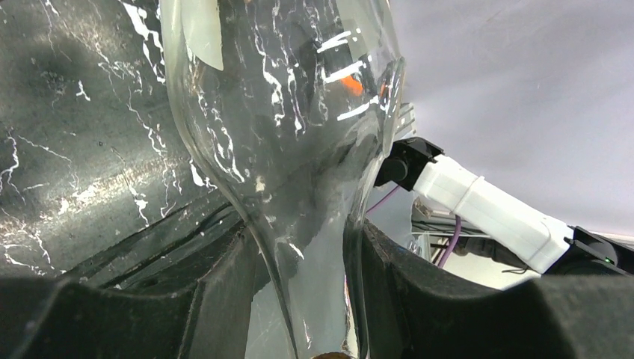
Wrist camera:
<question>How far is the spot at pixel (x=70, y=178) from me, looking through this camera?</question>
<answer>Around 26.3 cm.</answer>
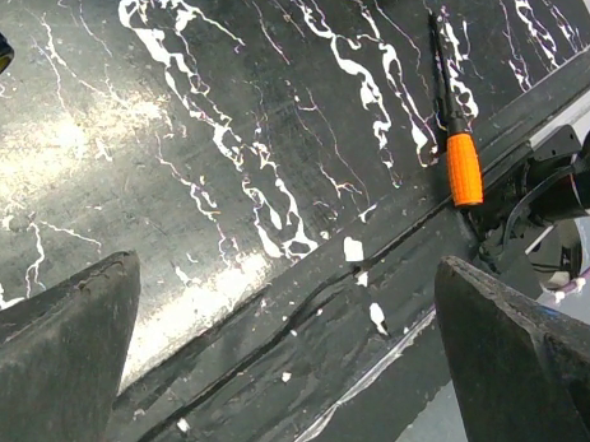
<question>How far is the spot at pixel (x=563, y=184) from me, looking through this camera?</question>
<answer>Around 47.6 cm.</answer>
